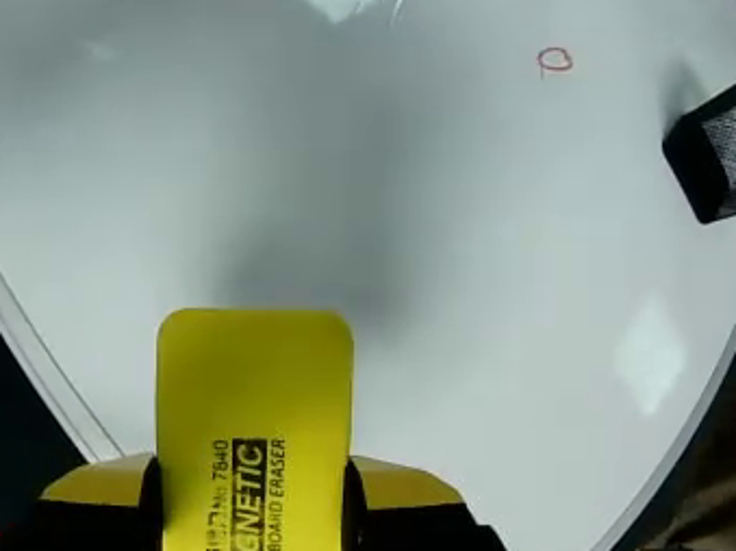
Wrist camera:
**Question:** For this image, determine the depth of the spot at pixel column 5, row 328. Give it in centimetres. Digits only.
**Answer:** 17.6

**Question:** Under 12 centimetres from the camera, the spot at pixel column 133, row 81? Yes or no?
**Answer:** no

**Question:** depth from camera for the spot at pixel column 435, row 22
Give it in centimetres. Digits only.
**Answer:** 25.4

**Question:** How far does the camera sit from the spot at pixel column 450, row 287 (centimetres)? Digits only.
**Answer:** 23.1

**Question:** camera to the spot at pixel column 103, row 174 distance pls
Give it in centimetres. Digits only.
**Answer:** 19.8

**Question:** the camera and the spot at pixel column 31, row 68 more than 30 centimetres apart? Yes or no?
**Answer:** no

